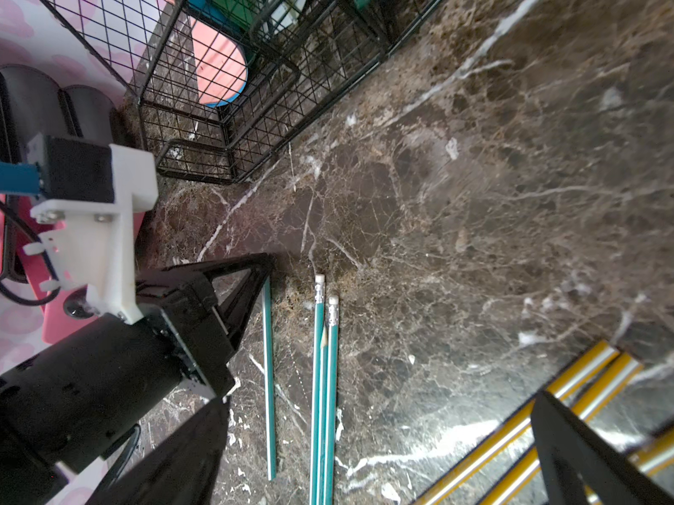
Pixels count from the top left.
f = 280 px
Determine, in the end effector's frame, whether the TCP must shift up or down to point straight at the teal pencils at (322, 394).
Down

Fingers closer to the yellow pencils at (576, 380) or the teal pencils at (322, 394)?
The yellow pencils

